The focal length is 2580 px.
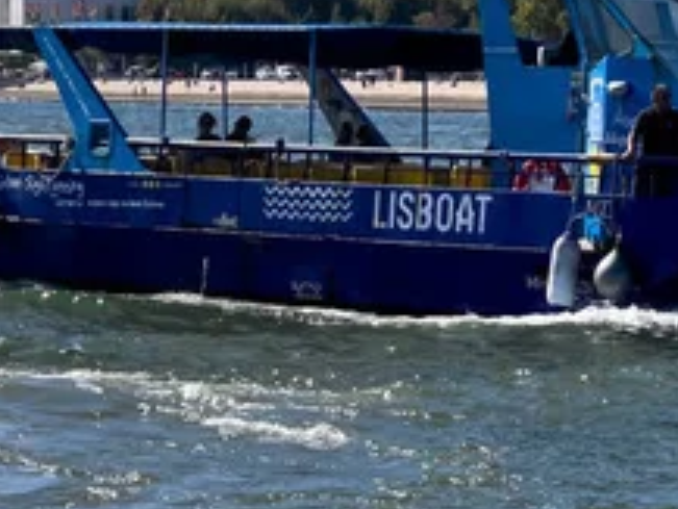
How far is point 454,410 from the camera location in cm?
1754

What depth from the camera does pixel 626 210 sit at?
21093 mm

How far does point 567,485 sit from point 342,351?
5998 mm

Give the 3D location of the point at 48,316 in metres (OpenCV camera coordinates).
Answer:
(-2.62, 0.56, 23.50)

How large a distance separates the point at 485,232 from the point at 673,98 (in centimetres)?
198

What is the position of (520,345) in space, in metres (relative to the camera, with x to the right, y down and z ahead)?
(1.45, 0.73, 20.67)

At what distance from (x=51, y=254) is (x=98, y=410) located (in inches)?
322

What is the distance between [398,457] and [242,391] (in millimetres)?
2986

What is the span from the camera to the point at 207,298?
79.4 feet

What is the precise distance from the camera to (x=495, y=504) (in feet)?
46.7

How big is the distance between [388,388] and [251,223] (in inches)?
217

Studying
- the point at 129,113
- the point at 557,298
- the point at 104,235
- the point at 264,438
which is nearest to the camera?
the point at 264,438

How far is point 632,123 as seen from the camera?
2196 cm

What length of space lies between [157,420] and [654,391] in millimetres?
3705

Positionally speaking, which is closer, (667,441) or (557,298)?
(667,441)

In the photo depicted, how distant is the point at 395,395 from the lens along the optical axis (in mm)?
18260

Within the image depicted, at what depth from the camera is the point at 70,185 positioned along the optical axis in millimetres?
25519

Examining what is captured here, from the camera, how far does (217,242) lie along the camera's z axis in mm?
24050

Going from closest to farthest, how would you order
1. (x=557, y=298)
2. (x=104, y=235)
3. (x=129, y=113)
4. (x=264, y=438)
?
(x=264, y=438) → (x=557, y=298) → (x=104, y=235) → (x=129, y=113)

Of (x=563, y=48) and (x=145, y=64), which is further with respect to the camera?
(x=145, y=64)

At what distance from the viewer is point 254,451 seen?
15.8 meters

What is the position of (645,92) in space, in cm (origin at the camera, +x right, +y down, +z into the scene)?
(266, -141, 2231)

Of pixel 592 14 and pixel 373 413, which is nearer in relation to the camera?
pixel 373 413
